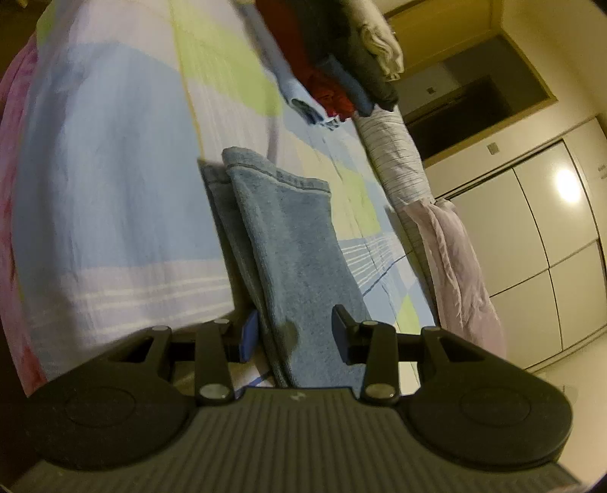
<question>Tell me the distance between the checked bedspread @ (113, 189) and the pale pink quilt @ (459, 265). No need to be exact.</question>
<answer>Close to 777 mm.</answer>
<question>Less than 180 mm from the camera: is that where the spot at pixel (269, 149) is? (Y/N)</question>
<answer>N</answer>
<question>Does the striped pillow @ (394, 155) lie beyond 500 mm of the camera? (Y/N)</question>
<answer>Y</answer>
<question>So how far away from us is the pale pink quilt @ (459, 265) in this picture? No need to be exact.</question>
<answer>I'd estimate 675 mm.</answer>
